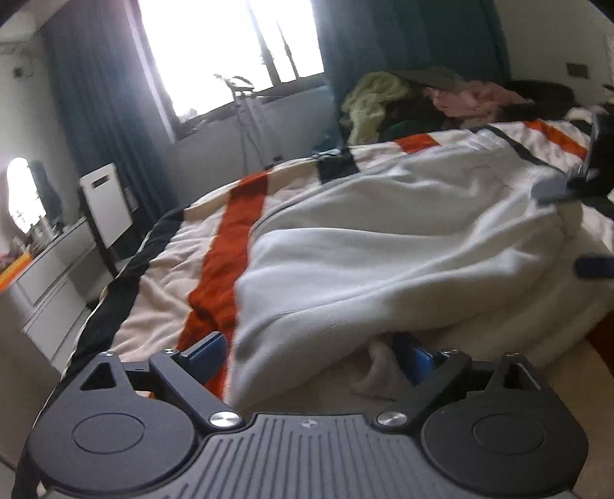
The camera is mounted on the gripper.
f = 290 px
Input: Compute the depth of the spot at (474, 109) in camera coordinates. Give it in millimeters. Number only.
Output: 1083
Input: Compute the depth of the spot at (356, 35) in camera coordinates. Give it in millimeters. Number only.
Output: 1253
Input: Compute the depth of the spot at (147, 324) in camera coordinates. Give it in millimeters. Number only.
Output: 313
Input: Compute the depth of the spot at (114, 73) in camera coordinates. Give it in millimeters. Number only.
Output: 1212
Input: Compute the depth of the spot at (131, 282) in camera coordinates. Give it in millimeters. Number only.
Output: 400
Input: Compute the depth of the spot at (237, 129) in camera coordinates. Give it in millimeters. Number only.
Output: 1610
